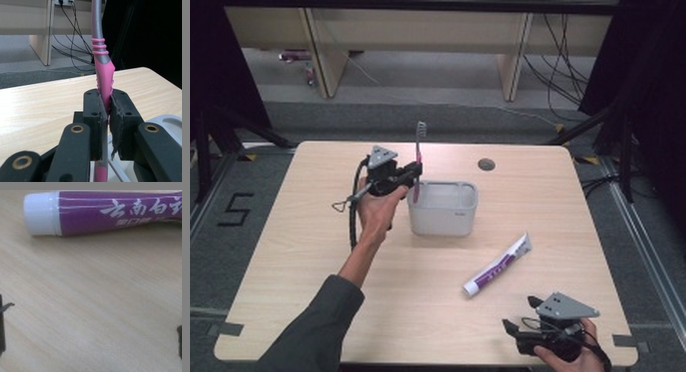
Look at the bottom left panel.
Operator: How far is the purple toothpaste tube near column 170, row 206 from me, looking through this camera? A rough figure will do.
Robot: Approx. 7 in.
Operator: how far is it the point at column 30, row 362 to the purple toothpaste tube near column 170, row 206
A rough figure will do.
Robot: Approx. 5 in.
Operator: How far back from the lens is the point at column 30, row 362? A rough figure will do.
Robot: Approx. 5 in.
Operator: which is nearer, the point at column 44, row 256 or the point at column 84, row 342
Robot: The point at column 84, row 342.
